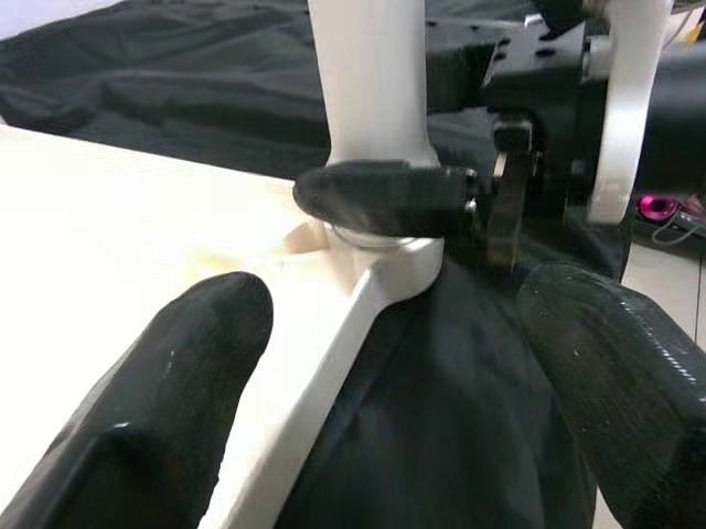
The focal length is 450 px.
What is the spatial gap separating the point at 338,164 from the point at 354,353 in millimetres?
69

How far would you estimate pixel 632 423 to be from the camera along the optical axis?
6.3 cm

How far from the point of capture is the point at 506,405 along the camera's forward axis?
15.6 centimetres

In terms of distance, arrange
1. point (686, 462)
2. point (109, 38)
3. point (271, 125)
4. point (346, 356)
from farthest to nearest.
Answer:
point (109, 38), point (271, 125), point (346, 356), point (686, 462)

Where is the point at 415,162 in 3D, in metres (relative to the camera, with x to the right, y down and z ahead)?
(0.023, -0.037, 0.166)

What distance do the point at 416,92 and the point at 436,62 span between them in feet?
0.079

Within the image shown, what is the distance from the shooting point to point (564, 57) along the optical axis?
0.124 metres

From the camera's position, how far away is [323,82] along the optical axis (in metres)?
0.157

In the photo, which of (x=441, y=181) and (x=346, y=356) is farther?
(x=346, y=356)

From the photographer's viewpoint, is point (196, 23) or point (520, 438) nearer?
point (520, 438)

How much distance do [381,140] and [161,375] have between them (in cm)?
11.9

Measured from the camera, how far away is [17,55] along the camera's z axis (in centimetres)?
39.6

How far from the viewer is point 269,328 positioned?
0.100 metres

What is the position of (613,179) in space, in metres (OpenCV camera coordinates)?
(0.070, -0.023, 0.120)

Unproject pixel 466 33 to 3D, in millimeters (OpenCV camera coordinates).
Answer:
(42, -86, 168)

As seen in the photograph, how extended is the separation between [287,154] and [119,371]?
220mm

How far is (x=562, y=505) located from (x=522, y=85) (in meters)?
0.126

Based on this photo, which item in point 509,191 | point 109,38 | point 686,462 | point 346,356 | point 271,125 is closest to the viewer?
point 686,462

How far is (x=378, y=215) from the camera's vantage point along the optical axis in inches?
5.72

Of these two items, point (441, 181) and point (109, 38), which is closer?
point (441, 181)

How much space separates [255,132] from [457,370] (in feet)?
0.646

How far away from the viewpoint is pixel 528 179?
13.6 centimetres

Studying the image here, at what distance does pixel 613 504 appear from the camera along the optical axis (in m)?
0.068
